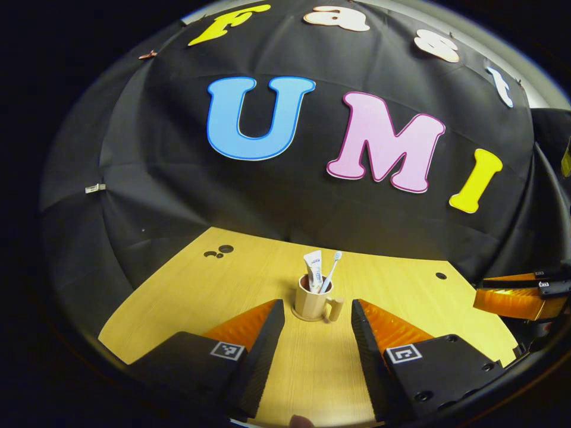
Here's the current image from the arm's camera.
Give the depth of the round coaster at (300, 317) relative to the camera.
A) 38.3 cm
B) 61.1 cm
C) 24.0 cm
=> A
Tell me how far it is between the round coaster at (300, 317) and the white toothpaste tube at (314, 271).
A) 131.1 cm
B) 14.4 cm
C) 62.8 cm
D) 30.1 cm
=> B
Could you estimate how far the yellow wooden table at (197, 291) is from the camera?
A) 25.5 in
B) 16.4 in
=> B
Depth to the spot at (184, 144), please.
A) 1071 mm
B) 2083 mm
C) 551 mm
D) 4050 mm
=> C
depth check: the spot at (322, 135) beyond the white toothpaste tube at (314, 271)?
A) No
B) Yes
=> B
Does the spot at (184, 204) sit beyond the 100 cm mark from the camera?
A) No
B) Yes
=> A
